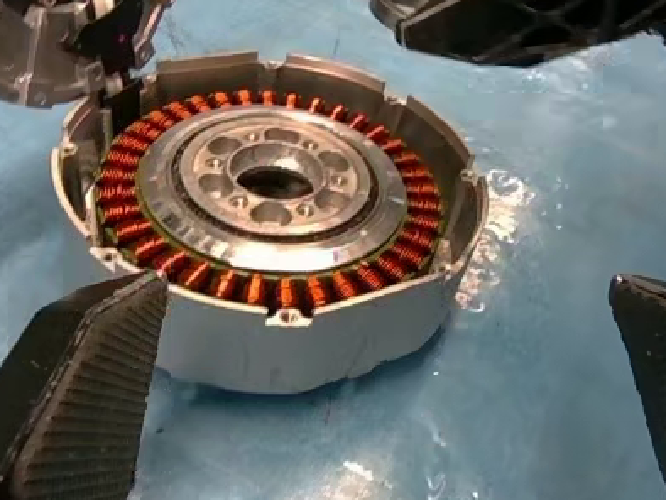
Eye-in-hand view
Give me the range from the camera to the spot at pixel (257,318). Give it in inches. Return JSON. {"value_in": 4.4}
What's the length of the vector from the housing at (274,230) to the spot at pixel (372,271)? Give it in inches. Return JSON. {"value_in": 0.8}
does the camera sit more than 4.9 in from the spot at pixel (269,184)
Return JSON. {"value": true}
